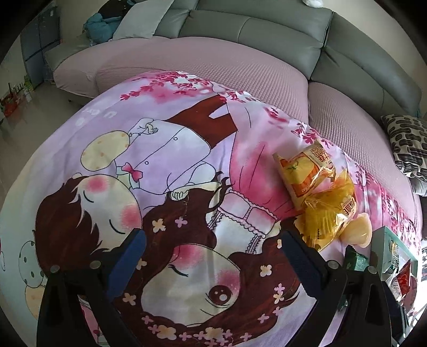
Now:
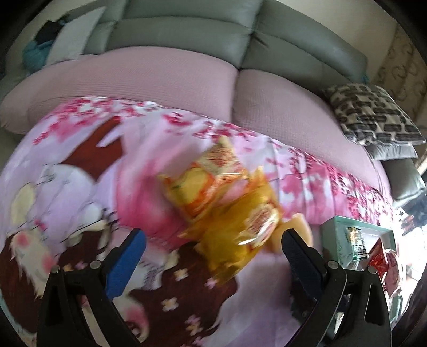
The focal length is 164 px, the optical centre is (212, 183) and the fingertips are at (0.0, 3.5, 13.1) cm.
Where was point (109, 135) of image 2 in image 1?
[218, 110]
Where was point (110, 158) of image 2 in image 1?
[223, 129]
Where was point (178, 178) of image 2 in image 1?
[290, 162]
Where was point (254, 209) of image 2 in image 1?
[345, 197]
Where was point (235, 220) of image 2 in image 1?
[334, 202]
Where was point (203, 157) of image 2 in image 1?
[308, 150]
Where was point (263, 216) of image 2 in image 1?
[350, 204]
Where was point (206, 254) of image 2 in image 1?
[301, 229]
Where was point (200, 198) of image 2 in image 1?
[307, 181]
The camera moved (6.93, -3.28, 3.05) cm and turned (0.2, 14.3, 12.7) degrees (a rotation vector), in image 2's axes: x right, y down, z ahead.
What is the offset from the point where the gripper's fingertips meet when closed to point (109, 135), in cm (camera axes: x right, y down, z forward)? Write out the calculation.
Same point in image 1: (218, 110)
Lens distortion: too large to triangulate
Depth by eye ≈ 18.3 cm
Right of the camera ≈ -14.0 cm
Down from the camera ≈ -6.5 cm
From the fingertips = (right, down, depth) - fingertips = (-14.0, -6.5, 18.3) - (0.0, 3.5, 13.1) = (-14.0, -10.0, 5.2) cm
Between the fingers? no
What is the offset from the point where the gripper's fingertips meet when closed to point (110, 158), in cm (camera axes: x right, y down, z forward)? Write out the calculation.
Same point in image 1: (223, 129)
Lens distortion: too large to triangulate
Depth by eye ≈ 16.4 cm
Right of the camera ≈ -12.0 cm
Down from the camera ≈ -3.0 cm
From the fingertips = (right, down, depth) - fingertips = (-12.0, -3.0, 16.4) - (0.0, 3.5, 13.1) = (-12.0, -6.5, 3.3) cm
Between the fingers? no
